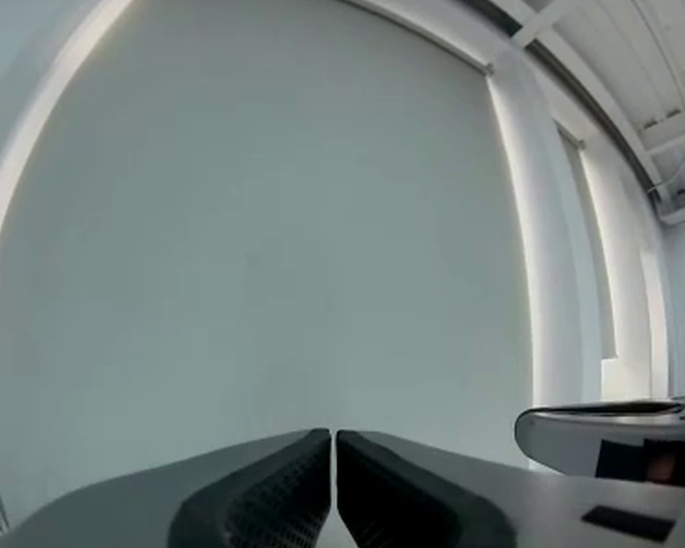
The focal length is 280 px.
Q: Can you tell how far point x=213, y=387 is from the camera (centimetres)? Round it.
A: 44 cm
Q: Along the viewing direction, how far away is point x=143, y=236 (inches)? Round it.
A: 17 in
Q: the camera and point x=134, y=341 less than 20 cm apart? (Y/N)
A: N
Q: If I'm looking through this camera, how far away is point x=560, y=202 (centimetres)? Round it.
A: 90 cm
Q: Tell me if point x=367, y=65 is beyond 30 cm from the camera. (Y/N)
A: Y
